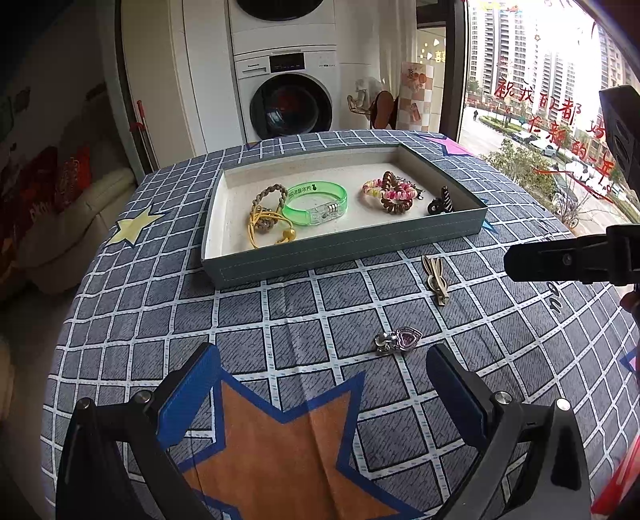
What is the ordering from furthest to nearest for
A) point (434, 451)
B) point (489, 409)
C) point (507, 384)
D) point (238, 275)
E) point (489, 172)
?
point (489, 172) → point (238, 275) → point (507, 384) → point (434, 451) → point (489, 409)

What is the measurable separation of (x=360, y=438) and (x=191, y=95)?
1609 millimetres

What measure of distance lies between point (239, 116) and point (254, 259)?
143.5 centimetres

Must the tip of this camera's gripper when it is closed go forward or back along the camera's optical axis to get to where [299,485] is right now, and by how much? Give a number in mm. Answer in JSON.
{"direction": "back", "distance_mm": 29}

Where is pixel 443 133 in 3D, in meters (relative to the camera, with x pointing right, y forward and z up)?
(0.669, 1.085, 0.778)

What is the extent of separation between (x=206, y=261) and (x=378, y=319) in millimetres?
140

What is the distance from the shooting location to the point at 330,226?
0.830ft

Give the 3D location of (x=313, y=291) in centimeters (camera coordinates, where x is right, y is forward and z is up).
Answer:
(-0.8, 19.8, -1.4)

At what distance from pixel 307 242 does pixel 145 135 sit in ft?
3.92

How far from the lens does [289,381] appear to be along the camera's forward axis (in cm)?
14.9

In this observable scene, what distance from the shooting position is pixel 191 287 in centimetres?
21.0

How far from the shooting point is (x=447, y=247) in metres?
0.23

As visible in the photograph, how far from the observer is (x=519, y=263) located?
9.6 centimetres

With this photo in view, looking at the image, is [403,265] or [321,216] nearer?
[403,265]

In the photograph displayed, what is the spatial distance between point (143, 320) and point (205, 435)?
128mm

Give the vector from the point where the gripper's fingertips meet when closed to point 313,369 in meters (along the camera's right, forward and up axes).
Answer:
(-0.006, 0.025, -0.029)

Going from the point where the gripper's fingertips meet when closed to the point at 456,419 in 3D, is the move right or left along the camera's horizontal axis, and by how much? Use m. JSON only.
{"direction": "right", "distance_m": 0.051}

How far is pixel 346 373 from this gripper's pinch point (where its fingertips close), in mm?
40

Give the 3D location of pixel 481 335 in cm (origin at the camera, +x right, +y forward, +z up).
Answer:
(12.3, 16.0, -4.8)

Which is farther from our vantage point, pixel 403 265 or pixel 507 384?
pixel 403 265

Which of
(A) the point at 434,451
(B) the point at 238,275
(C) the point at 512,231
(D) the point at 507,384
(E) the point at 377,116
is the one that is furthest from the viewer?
(E) the point at 377,116

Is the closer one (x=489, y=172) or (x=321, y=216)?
(x=321, y=216)

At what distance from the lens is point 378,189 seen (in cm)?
30.3

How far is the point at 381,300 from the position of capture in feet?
0.62

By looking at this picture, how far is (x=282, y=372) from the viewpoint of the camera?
0.15m

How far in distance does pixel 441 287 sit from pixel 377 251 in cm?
6.6

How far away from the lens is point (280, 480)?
0.10 m
